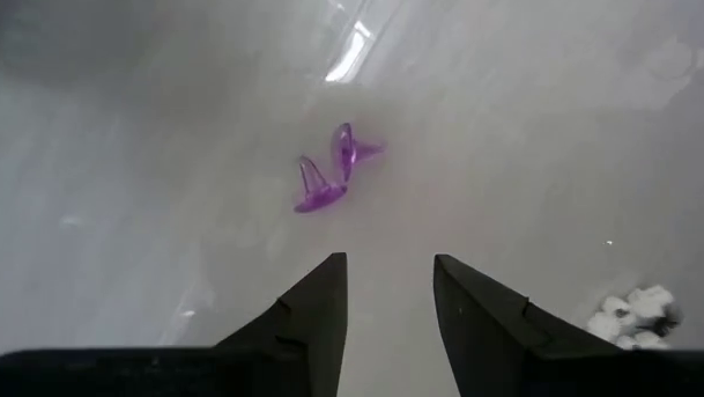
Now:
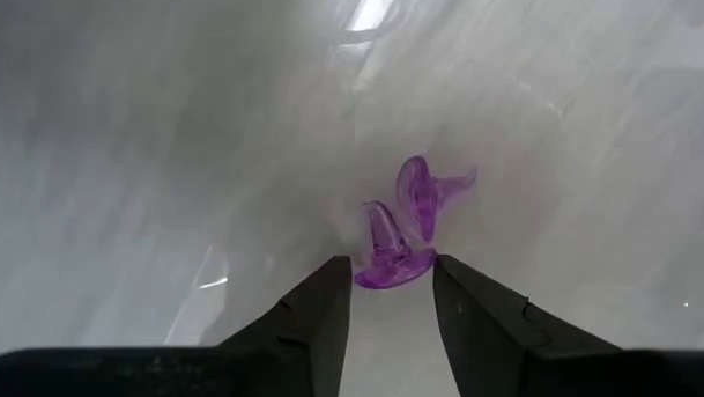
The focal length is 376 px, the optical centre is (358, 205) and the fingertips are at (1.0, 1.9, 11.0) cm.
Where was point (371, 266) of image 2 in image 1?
[304, 201]
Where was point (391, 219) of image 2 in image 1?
[315, 168]
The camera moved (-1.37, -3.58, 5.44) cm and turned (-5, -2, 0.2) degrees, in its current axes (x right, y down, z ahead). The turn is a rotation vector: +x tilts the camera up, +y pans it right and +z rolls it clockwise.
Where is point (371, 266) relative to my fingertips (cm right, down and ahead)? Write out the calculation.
Same point in image 1: (304, 201)
Lens distortion: small
With the camera's turn undone = (304, 201) rotated by (5, 2, -0.2) degrees = (317, 168)
Disparity in y = 168 - 266 = -98 px
Pixels from centre = 168 - 205 = -37 px
Depth = (focal length · move down - pixels from centre · move ahead) / disparity = (376 · (-3.58) - (-37) · 5.44) / (-98) = (-1346.08 - (-201.28)) / (-98) = -1144.8 / (-98) = 11.7 cm
Right of the camera = (x - centre x) · depth / focal length = (371 - 358) · 11.7 / 376 = 0.4 cm
Down from the camera = (y - centre y) · depth / focal length = (266 - 205) · 11.7 / 376 = 1.9 cm
Offset = (right, down, depth) - fingertips = (0.4, 1.9, 11.7) - (1.0, 1.9, 11.0) = (-0.6, 0.0, 0.7) cm
If I closed now, would that point be between the fingertips? maybe
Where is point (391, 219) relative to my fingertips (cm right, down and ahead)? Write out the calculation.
Same point in image 1: (315, 168)
Lens distortion: small
With the camera's turn undone = (315, 168) rotated by (5, 2, -0.2) degrees = (328, 135)
Disparity in y = 135 - 219 = -84 px
Pixels from centre = 135 - 205 = -70 px
Depth = (focal length · move down - pixels from centre · move ahead) / disparity = (376 · (-3.58) - (-70) · 5.44) / (-84) = (-1346.08 - (-380.8)) / (-84) = -965.28 / (-84) = 11.5 cm
Right of the camera = (x - centre x) · depth / focal length = (391 - 358) · 11.5 / 376 = 1.0 cm
Down from the camera = (y - centre y) · depth / focal length = (219 - 205) · 11.5 / 376 = 0.4 cm
Offset = (right, down, depth) - fingertips = (1.0, 0.4, 11.5) - (1.0, 1.9, 11.0) = (0.0, -1.5, 0.5) cm
If I closed now, would that point be between the fingertips? maybe
